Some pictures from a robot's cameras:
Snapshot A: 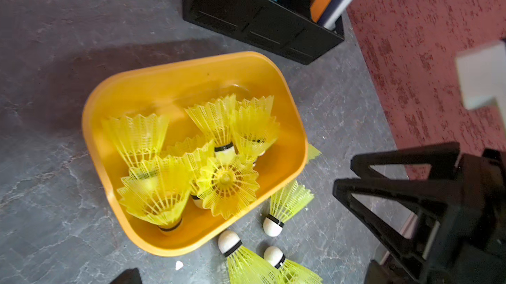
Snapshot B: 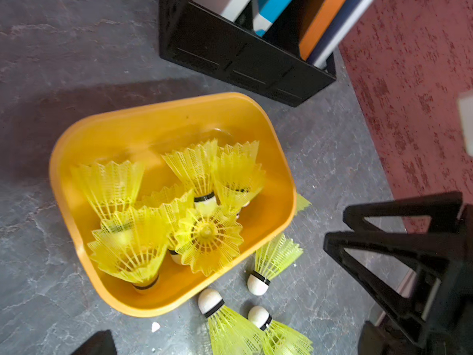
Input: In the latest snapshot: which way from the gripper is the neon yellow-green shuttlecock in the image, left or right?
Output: left
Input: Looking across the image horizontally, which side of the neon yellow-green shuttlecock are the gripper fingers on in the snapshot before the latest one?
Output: right
